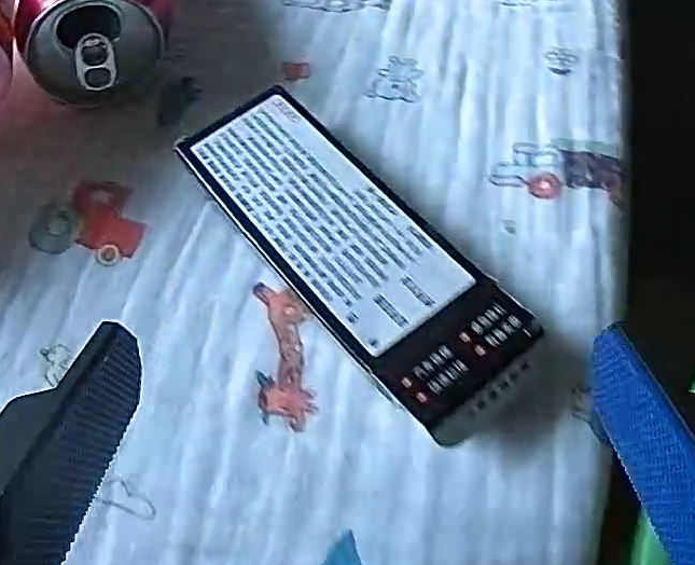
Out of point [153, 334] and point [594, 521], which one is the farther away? Point [153, 334].
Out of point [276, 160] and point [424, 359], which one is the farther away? Point [276, 160].
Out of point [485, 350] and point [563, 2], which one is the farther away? Point [563, 2].
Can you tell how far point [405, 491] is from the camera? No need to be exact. 169 millimeters.
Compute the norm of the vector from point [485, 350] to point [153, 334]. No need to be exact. 98 millimeters.
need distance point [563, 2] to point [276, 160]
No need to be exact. 166 millimeters.
